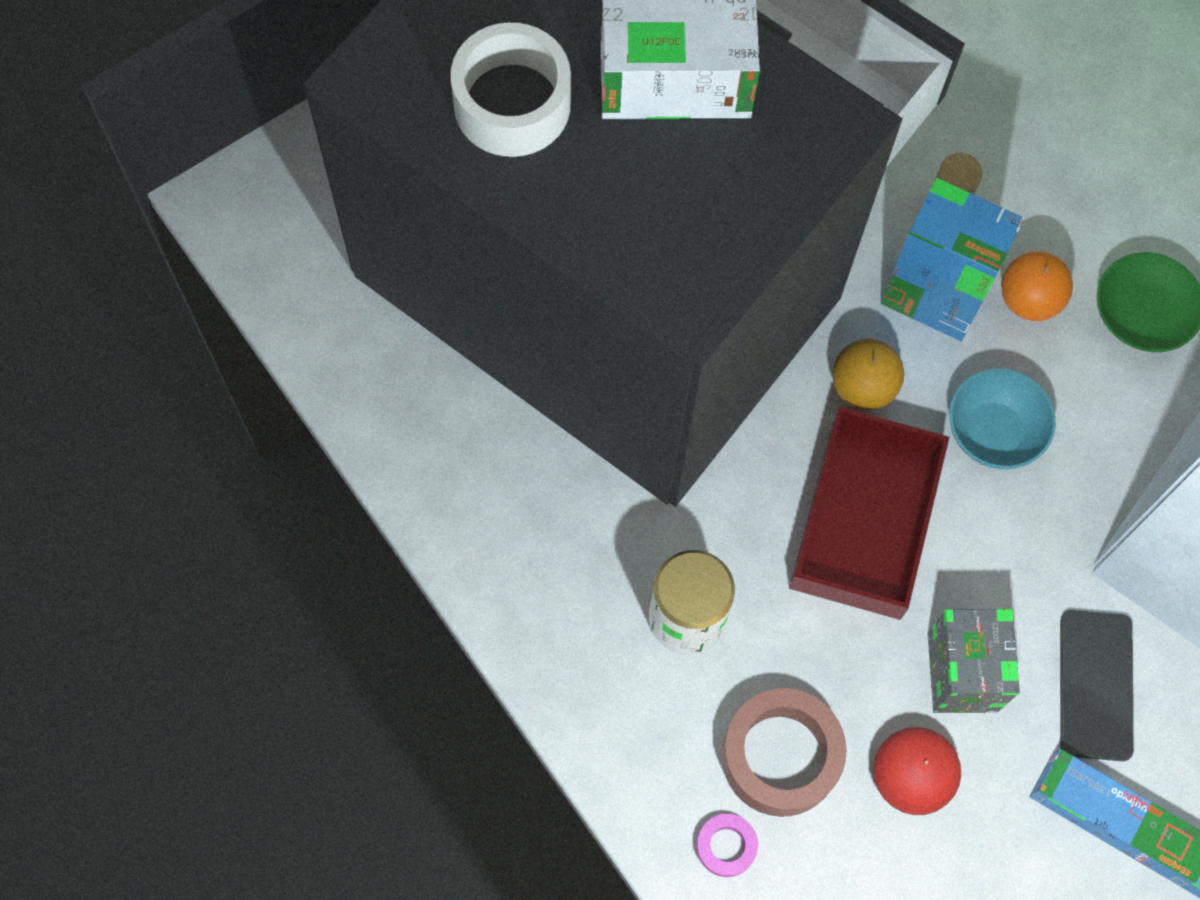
Depth reading at the bowl at (1150, 302)?
around 192 cm
Pixel (1097, 725) closer than 140 cm to the lens?
nope
Compare pixel (39, 505) with pixel (993, 85): which one is closer to the camera?
pixel (993, 85)
Say the depth of the box at (950, 259).
around 177 cm
So how far away from us is pixel (730, 170) in this picture?
around 155 cm
Depth of pixel (615, 892) from the viewer?
around 252 cm
